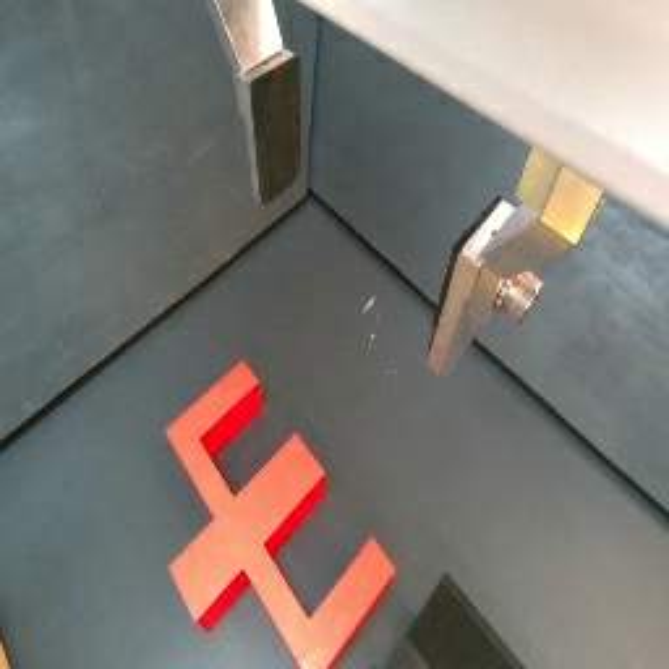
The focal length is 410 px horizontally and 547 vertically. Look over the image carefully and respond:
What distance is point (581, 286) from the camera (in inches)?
12.22

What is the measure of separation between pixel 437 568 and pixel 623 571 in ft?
0.407

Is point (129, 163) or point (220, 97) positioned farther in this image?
point (220, 97)

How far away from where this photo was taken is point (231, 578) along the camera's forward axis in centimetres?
23.9

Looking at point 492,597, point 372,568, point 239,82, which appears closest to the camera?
point 239,82

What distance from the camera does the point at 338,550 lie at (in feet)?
0.905

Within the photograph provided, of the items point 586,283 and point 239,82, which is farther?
point 586,283

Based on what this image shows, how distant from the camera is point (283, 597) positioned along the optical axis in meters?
0.235

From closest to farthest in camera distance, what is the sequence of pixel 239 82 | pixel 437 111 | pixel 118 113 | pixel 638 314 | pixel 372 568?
pixel 239 82, pixel 372 568, pixel 638 314, pixel 118 113, pixel 437 111

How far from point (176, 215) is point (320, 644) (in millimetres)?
280

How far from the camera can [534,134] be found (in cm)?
6.7

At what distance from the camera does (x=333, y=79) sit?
1.391 feet

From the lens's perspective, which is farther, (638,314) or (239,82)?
(638,314)

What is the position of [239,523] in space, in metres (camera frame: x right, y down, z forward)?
(-0.054, 0.087, 0.253)

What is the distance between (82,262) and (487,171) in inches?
13.27

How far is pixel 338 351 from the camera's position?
35.1cm

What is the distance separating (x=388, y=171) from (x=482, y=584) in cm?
27.5

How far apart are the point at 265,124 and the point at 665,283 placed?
0.959 feet

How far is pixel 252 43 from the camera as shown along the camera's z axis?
14.6 cm

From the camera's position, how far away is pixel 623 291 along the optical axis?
0.973ft

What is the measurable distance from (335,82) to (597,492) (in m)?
0.363

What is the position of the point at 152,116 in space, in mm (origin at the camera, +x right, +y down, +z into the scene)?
(-147, -141, 345)

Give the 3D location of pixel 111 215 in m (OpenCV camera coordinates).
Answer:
(-0.176, -0.075, 0.332)
